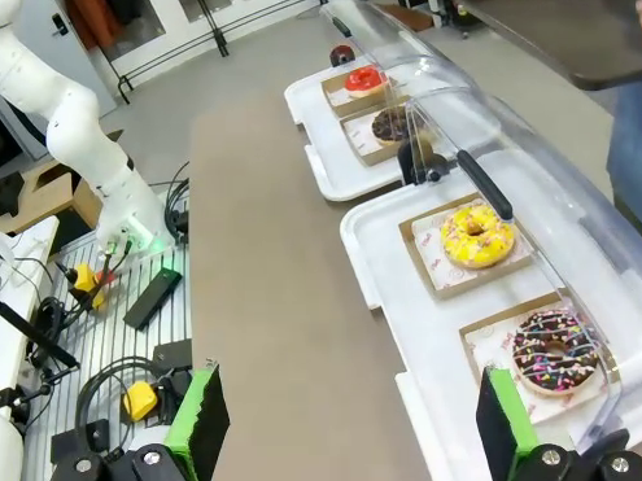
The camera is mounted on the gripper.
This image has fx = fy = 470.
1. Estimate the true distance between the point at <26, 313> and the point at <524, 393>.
105.7 centimeters
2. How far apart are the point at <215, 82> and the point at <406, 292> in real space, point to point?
329.7 centimeters
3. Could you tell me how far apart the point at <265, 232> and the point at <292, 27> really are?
353.3 centimeters
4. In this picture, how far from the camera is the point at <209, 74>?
365.0 centimeters
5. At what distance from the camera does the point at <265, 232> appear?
75.3 centimeters
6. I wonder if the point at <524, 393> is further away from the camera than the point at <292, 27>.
nope
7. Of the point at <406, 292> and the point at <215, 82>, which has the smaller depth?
the point at <406, 292>
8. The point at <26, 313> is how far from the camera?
96.6 centimeters
